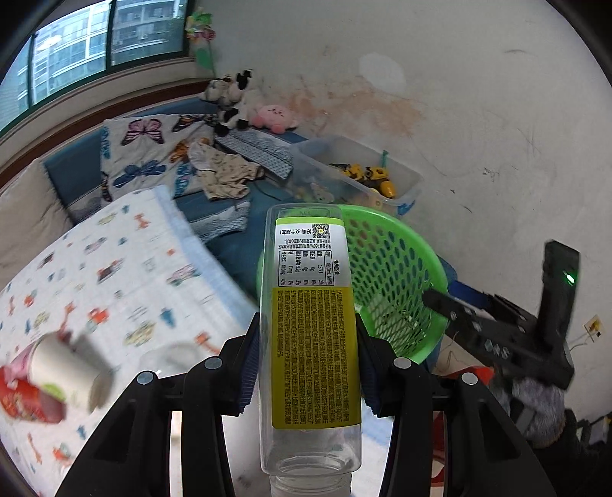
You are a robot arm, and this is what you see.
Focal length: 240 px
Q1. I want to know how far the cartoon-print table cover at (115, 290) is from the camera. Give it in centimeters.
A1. 25.8

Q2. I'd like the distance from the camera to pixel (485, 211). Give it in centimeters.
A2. 66.0

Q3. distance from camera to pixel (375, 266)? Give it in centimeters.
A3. 44.1

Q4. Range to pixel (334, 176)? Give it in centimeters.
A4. 69.0

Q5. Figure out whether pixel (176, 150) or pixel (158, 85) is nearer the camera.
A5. pixel (176, 150)

